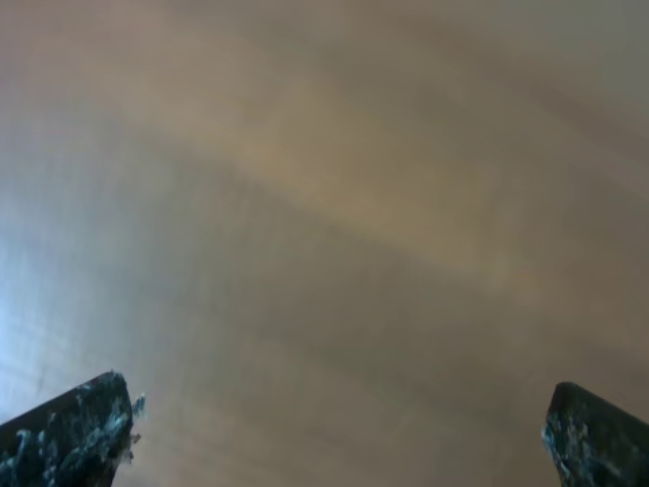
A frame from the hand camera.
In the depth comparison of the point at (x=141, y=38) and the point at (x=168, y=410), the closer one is the point at (x=168, y=410).
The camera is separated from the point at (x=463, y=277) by 0.245 meters.
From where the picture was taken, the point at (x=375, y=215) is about 0.250 meters away.
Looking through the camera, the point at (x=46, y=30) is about 0.246 meters away.
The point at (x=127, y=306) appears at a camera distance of 0.176 meters.
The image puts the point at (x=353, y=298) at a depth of 0.213 meters.
